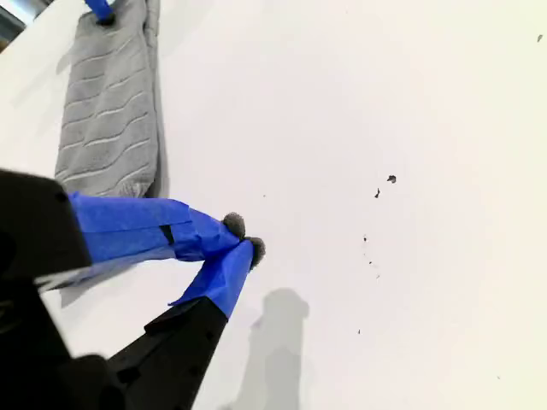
<question>From the camera's viewpoint, is pixel x=241, y=168 closer in than pixel x=337, y=274? Return a boolean.</question>
<answer>False</answer>
<question>Where along the depth axis is pixel x=202, y=127, counting from the camera? Tell me briefly.</question>
<answer>It's roughly 247 mm from the lens.</answer>
<question>From where the camera is, is pixel x=231, y=95 the more distant one compared to pixel x=450, y=247? Return a boolean.</question>
<answer>True</answer>
<question>Measure how much further back pixel x=234, y=350 is relative to pixel x=466, y=233. Tell me briefly.</question>
<answer>Just about 32 mm.</answer>
